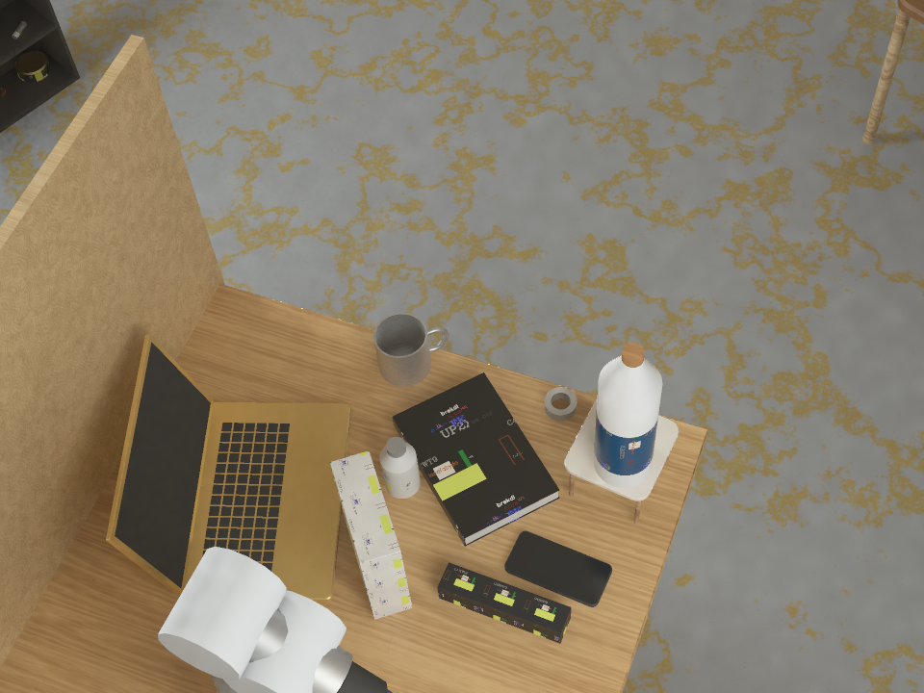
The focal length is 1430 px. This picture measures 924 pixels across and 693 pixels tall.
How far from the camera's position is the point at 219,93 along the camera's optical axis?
3630 millimetres

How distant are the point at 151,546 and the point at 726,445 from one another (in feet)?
4.462

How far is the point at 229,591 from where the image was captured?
1624 mm

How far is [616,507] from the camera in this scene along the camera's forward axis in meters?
2.241

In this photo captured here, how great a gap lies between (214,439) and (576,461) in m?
0.599

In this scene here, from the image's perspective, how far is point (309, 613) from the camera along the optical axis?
5.548ft

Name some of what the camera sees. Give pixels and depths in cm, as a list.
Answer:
- bottle (627, 418): 196.6 cm
- box (504, 603): 211.9 cm

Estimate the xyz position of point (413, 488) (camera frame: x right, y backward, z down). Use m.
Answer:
(-0.077, -2.254, 0.224)

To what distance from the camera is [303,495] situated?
2.267 m

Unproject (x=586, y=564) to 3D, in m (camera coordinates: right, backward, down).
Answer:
(0.190, -2.183, 0.333)

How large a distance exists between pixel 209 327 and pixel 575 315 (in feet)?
3.343

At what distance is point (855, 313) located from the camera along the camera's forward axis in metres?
3.179

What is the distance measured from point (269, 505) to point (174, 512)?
0.152m

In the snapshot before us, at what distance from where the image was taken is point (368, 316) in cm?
324.0

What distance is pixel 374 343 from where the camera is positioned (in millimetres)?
2321

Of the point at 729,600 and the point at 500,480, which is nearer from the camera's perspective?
the point at 500,480

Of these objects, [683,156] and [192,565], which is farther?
[683,156]
